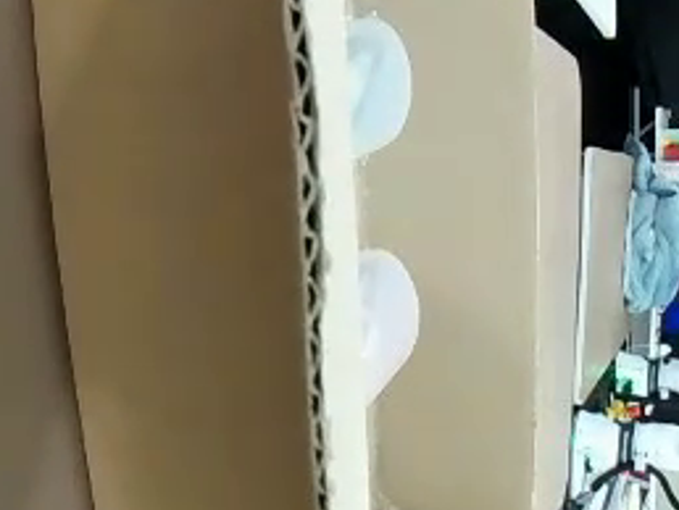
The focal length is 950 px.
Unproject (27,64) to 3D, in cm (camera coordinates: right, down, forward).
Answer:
(-9.0, -5.7, 26.5)

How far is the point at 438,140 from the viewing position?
1.574 feet

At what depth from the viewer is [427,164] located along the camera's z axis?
48.4 cm

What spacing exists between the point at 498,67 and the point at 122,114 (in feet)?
0.908

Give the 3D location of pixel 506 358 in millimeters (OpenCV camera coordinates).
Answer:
(88, 53, 494)

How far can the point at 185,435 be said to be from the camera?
232 mm

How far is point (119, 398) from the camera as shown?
0.809ft

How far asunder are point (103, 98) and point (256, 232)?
0.058 m

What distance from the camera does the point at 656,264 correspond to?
2960 millimetres

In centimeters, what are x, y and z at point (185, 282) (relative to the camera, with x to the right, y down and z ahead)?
(-3.6, 0.6, 22.3)

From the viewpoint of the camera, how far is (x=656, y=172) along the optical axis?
10.234 feet

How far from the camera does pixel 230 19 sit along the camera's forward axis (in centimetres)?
20.1

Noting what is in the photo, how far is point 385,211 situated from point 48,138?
0.267 meters

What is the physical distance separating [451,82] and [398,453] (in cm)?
20.4

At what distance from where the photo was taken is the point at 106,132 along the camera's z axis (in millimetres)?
231

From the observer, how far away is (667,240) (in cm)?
295.0
